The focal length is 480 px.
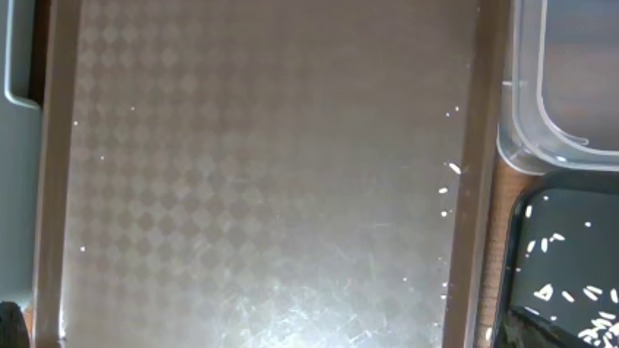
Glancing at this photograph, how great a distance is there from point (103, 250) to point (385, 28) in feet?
0.80

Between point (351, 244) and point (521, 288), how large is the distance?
0.09 metres

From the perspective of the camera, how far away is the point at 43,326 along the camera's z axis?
0.34 metres

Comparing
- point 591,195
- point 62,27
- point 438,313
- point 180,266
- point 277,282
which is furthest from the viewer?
point 62,27

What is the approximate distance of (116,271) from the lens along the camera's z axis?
0.33 m

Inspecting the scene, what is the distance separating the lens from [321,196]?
0.28 m

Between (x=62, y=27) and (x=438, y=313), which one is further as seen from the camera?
(x=62, y=27)

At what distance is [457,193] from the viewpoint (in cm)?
26.2

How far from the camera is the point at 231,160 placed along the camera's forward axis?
301mm

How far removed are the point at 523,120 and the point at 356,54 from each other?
94 millimetres

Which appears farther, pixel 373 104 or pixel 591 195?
pixel 373 104

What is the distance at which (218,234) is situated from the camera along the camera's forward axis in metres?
0.30

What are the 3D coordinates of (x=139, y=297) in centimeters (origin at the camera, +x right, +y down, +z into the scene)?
(-12.0, 8.7, 32.4)

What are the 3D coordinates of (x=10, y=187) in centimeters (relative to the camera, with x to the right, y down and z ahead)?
(-22.2, 1.0, 32.9)

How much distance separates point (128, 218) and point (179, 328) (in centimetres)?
8.4

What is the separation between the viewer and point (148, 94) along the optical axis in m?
0.32

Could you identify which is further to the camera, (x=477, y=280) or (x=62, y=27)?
(x=62, y=27)

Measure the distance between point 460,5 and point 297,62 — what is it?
0.09 metres

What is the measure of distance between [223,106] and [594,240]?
0.21 metres

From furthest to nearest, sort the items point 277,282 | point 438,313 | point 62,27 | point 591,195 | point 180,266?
1. point 62,27
2. point 180,266
3. point 277,282
4. point 438,313
5. point 591,195

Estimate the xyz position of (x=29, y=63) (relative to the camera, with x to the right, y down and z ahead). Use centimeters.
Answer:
(-21.3, -8.5, 33.9)

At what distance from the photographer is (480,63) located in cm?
25.8

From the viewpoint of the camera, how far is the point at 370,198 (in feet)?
0.90
